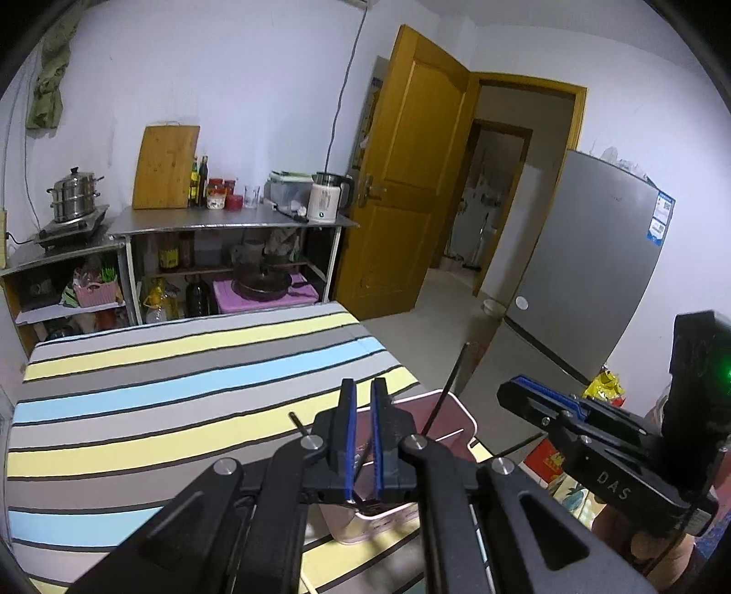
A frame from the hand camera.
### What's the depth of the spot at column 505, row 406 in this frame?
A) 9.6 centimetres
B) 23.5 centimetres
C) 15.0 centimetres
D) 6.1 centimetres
C

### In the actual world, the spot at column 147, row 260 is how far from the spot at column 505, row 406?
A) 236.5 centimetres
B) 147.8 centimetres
B

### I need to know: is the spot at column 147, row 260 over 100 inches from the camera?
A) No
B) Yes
A

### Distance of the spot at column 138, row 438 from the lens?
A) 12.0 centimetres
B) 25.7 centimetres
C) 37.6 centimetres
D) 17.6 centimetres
B

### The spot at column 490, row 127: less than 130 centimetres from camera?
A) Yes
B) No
B

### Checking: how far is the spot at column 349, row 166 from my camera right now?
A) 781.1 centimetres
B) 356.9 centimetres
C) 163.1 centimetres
C

